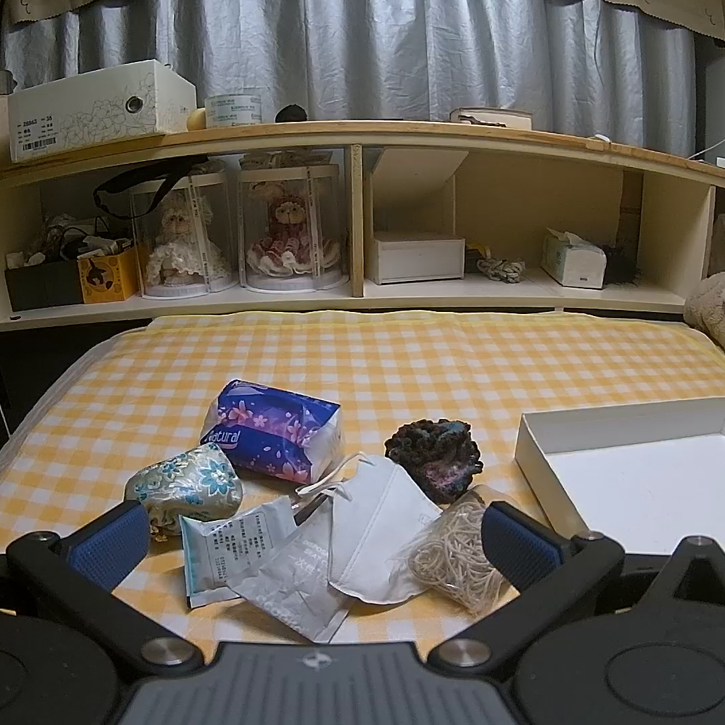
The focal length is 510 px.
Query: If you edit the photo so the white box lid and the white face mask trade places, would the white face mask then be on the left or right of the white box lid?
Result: right
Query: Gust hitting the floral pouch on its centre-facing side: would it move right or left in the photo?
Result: left
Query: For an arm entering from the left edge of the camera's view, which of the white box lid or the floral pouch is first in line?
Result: the floral pouch
